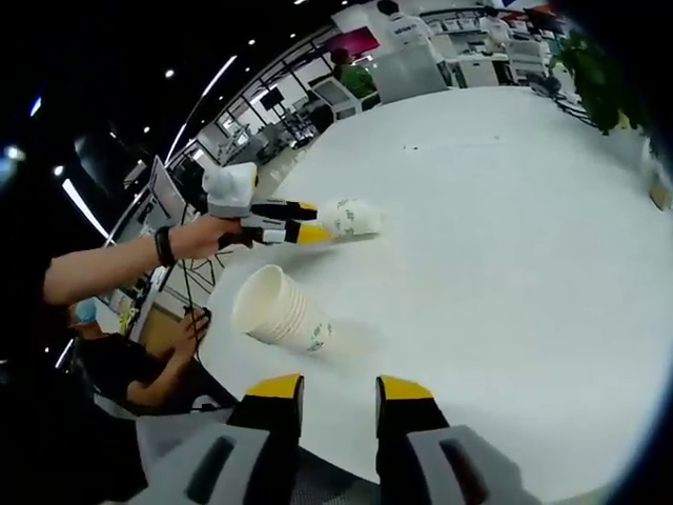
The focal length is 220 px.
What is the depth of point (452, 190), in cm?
31.6
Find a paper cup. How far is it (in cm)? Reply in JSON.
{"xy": [271, 310], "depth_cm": 19.1}
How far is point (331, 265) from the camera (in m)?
0.36
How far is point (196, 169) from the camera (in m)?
4.63
